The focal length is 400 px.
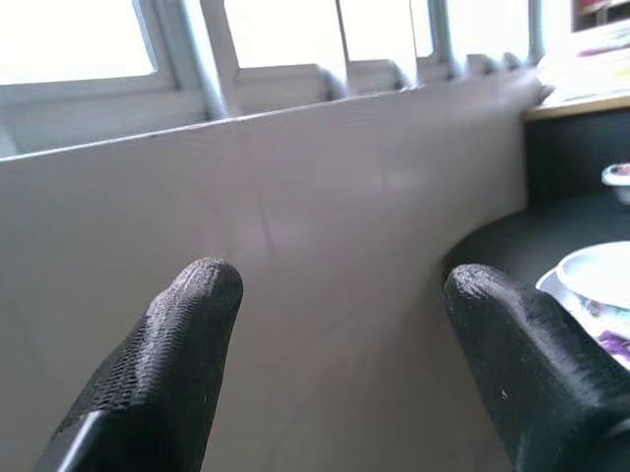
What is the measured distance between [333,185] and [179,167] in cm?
17.5

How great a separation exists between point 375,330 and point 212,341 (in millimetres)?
445

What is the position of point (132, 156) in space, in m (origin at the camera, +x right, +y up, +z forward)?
(-0.125, 0.053, 0.269)

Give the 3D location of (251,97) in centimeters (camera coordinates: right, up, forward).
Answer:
(-7.2, 15.2, 44.1)

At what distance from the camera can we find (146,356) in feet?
0.207

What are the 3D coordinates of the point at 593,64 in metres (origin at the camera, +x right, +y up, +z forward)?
(0.583, 0.360, 0.836)

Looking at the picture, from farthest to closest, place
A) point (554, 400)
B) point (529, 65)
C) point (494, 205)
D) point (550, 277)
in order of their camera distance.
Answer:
point (529, 65) > point (494, 205) > point (550, 277) > point (554, 400)

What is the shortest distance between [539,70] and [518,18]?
0.719 feet

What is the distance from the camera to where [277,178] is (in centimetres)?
36.5

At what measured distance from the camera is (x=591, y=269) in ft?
1.272

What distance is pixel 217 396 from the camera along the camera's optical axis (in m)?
0.087

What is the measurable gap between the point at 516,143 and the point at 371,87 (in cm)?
40.7

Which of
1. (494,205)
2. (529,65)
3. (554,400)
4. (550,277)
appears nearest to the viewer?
(554,400)

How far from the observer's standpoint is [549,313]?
0.227 feet

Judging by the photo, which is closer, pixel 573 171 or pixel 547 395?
pixel 547 395

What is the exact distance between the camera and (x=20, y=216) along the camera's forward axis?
227 millimetres

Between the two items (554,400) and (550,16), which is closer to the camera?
(554,400)

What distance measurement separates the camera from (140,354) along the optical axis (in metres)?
0.064

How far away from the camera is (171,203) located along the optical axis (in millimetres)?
292

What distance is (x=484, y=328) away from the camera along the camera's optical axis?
83 mm

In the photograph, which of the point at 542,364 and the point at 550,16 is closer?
the point at 542,364

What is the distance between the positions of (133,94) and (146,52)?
46 millimetres

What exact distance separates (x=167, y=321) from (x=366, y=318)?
433 mm
